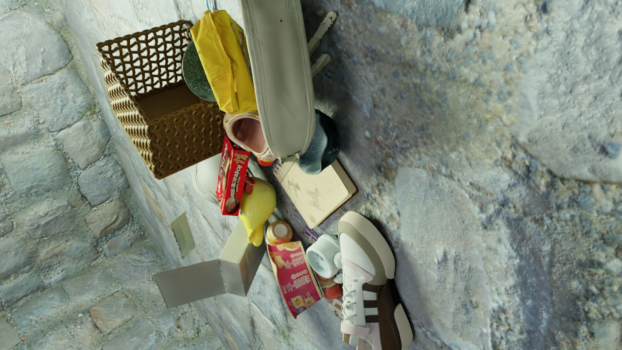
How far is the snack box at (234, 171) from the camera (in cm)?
102.2
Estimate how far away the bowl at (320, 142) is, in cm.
73.4
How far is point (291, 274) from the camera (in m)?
0.968
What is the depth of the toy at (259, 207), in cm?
107.4
